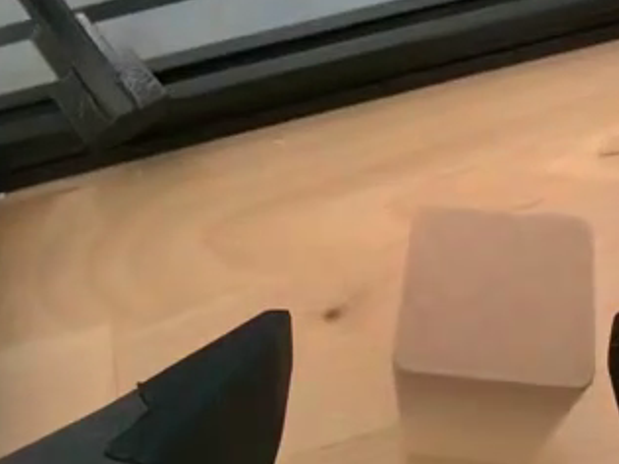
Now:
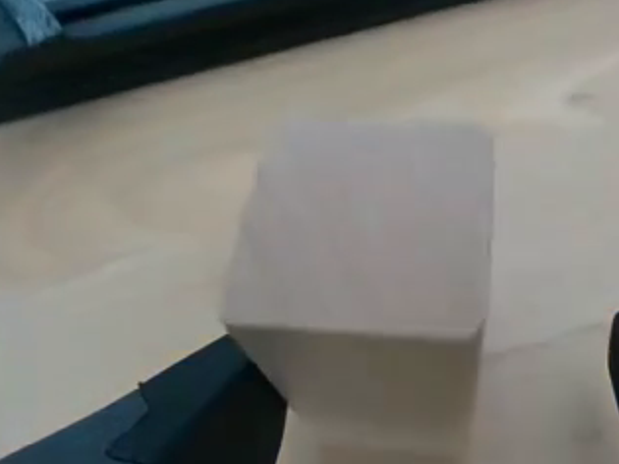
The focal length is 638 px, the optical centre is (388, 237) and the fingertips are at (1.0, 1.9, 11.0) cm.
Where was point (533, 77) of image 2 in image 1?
[567, 135]
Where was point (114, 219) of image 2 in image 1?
[212, 259]
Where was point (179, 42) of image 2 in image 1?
[261, 99]
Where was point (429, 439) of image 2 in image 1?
[506, 455]
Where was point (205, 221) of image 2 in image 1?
[292, 261]
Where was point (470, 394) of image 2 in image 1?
[555, 423]
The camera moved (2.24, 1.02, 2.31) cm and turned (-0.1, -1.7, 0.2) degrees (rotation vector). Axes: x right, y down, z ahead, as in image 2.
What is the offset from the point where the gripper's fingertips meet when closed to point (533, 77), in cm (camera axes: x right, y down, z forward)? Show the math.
In image 1: (567, 135)
Lens distortion: small
Without the rotation = (567, 135) rotated by (0.1, 1.7, -0.2) degrees = (587, 132)
Disparity in y = 132 - 77 = 55 px
Pixels from centre = 132 - 237 = -105 px
Depth = (focal length * move down - pixels from centre * move ahead) / disparity = (638 * 1.02 - (-105) * 2.31) / 55 = (650.76 - (-242.55)) / 55 = 893.31 / 55 = 16.2 cm
Right of the camera = (x - centre x) * depth / focal length = (533 - 388) * 16.2 / 638 = 3.7 cm
Down from the camera = (y - centre y) * depth / focal length = (77 - 237) * 16.2 / 638 = -4.1 cm
Offset = (right, down, depth) - fingertips = (3.7, -4.1, 16.2) - (1.0, 1.9, 11.0) = (2.7, -6.0, 5.2) cm
Would the fingertips close on that exact spot? no
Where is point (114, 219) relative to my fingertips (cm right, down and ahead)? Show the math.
In image 1: (212, 259)
Lens distortion: small
Without the rotation = (212, 259) rotated by (0.1, 1.7, -0.2) degrees = (232, 258)
Disparity in x = 232 - 114 = 118 px
Pixels from centre = 232 - 388 = -156 px
Depth = (focal length * move right - pixels from centre * move ahead) / disparity = (638 * 2.24 - (-156) * 2.31) / 118 = (1429.12 - (-360.36)) / 118 = 1789.48 / 118 = 15.2 cm
Right of the camera = (x - centre x) * depth / focal length = (114 - 388) * 15.2 / 638 = -6.5 cm
Down from the camera = (y - centre y) * depth / focal length = (219 - 237) * 15.2 / 638 = -0.4 cm
Offset = (right, down, depth) - fingertips = (-6.5, -0.4, 15.2) - (1.0, 1.9, 11.0) = (-7.5, -2.3, 4.2) cm
Would the fingertips close on that exact spot? no
